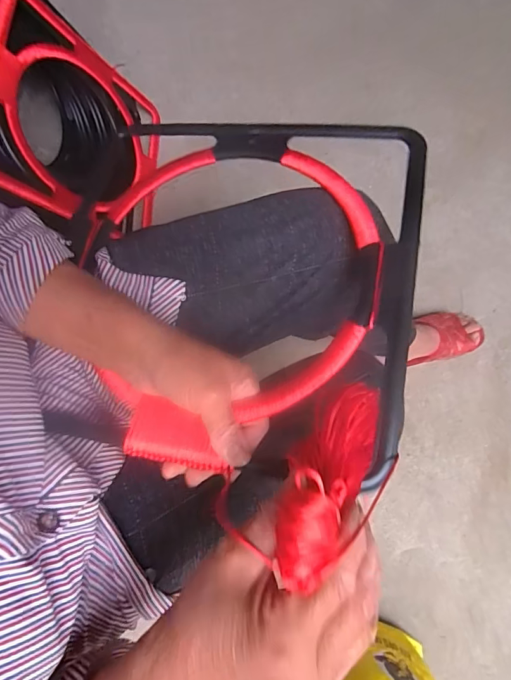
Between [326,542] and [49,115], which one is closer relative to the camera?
[326,542]

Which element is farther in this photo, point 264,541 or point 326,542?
point 264,541

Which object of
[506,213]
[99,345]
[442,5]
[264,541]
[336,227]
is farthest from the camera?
[442,5]

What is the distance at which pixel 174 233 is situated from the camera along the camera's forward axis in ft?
1.277

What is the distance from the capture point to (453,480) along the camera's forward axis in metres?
0.763

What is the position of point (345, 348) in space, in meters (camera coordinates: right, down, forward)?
(0.069, 0.007, 0.324)

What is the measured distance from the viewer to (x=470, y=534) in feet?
2.455

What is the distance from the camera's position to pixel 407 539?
74.0cm

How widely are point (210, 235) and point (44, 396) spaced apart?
198 millimetres

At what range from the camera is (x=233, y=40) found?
1009 millimetres

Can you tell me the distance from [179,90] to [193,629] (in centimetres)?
108.9

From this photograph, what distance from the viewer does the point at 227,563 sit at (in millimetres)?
235

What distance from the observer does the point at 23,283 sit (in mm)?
310

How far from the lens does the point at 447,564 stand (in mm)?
735

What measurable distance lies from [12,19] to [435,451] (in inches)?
39.89

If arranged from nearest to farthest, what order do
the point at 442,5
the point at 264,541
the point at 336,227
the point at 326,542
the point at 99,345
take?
the point at 326,542
the point at 264,541
the point at 99,345
the point at 336,227
the point at 442,5

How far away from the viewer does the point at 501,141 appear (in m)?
0.888

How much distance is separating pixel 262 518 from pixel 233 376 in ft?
0.340

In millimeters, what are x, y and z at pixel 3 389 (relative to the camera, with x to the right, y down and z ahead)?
(-203, 40, 338)

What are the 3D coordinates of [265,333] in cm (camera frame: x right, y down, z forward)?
(1.0, -0.6, 42.0)

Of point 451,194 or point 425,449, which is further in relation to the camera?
point 451,194

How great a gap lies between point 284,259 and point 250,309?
2.23 inches

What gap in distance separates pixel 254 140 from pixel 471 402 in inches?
25.27
